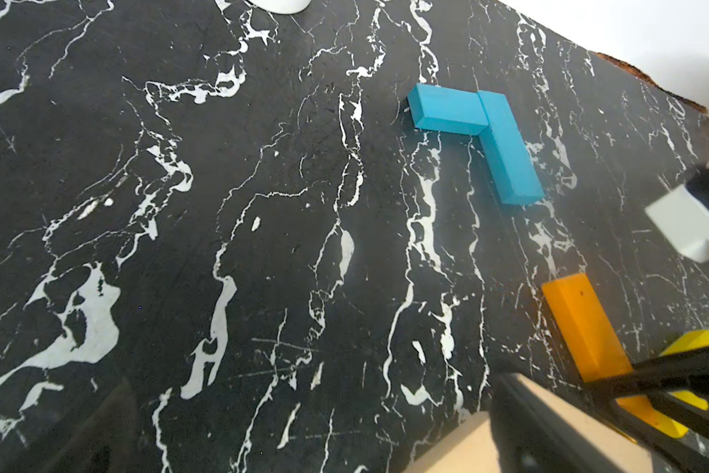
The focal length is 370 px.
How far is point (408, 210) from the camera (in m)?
0.241
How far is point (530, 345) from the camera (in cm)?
22.6
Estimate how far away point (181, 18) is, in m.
0.252
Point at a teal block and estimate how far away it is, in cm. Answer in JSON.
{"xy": [516, 179], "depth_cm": 26.4}
